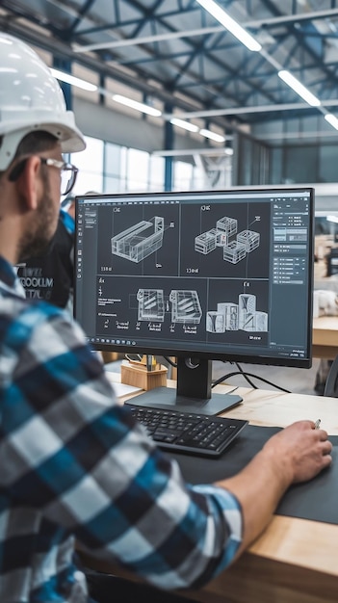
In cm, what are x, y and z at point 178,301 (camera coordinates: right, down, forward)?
(2, 0, 138)

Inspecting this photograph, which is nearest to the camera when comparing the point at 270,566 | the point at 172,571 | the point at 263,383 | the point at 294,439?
the point at 172,571

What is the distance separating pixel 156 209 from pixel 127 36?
10.2 m

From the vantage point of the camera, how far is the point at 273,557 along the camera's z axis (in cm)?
76

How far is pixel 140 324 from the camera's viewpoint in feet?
4.65

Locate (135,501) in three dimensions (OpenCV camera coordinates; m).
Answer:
(-0.03, 0.20, 0.61)

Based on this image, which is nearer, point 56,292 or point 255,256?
point 255,256

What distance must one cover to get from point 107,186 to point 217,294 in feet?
38.2

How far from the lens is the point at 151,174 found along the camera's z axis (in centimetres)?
1483

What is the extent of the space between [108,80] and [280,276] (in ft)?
39.5

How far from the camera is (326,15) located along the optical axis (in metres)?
7.52

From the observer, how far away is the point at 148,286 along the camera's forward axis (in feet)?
4.62

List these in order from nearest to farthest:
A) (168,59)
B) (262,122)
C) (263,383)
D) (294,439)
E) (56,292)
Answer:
1. (294,439)
2. (263,383)
3. (56,292)
4. (168,59)
5. (262,122)

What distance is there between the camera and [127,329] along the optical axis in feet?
4.70

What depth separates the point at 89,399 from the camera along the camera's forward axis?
600mm

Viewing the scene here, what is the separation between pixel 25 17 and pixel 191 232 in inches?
343

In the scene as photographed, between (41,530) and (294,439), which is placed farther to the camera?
(294,439)

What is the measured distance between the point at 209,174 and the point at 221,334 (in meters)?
13.4

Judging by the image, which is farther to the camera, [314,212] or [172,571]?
[314,212]

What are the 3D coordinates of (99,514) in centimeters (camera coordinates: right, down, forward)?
(-7, 21, 60)

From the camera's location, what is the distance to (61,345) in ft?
1.98

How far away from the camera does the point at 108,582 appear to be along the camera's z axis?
103 cm

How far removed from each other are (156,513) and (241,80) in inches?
534
